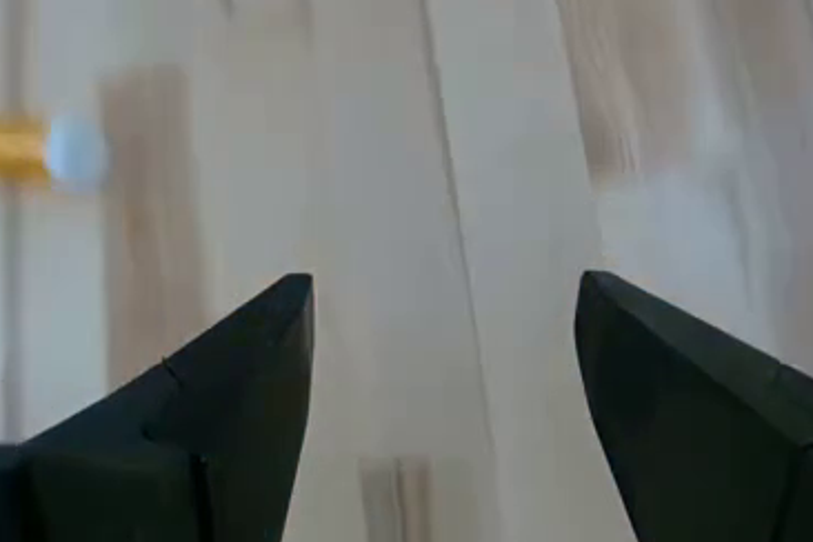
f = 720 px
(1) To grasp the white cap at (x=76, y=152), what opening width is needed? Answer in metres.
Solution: About 0.023 metres.
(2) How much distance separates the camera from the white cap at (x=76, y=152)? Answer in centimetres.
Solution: It's 26.0 centimetres away.
